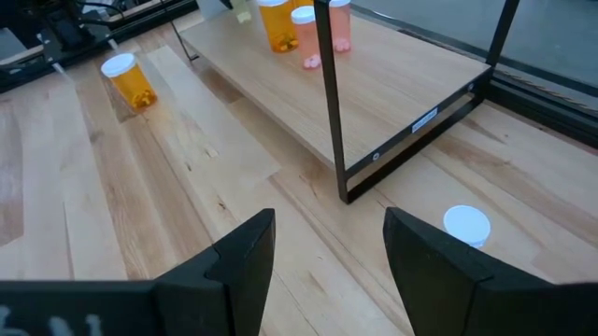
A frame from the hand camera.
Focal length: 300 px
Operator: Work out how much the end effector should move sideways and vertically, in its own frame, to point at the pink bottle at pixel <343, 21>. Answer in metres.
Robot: You'd move 0.034 m to the right and 0.091 m up.
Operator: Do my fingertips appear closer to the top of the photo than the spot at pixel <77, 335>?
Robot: Yes.
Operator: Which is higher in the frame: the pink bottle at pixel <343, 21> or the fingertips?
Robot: The pink bottle at pixel <343, 21> is higher in the frame.
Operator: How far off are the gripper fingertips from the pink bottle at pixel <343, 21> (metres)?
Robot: The gap is 0.296 m.
